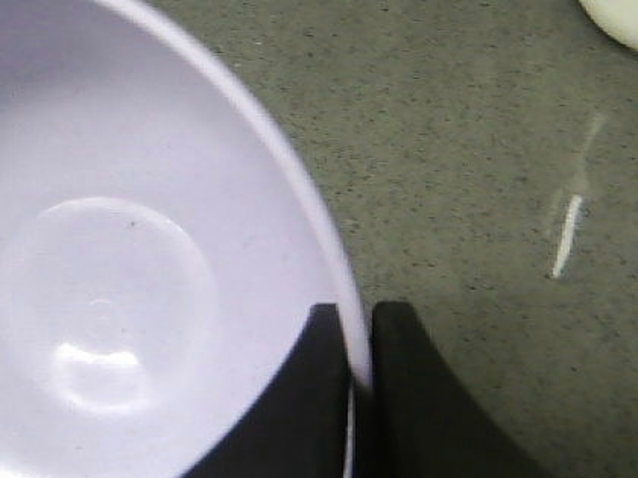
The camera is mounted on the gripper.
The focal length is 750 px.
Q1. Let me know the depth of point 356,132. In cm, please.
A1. 52.7 cm

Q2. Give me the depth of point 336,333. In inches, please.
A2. 4.2 in

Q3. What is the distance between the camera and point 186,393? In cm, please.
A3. 17.0 cm

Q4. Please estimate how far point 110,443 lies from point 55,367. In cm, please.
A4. 2.0 cm

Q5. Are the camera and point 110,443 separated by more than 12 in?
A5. No

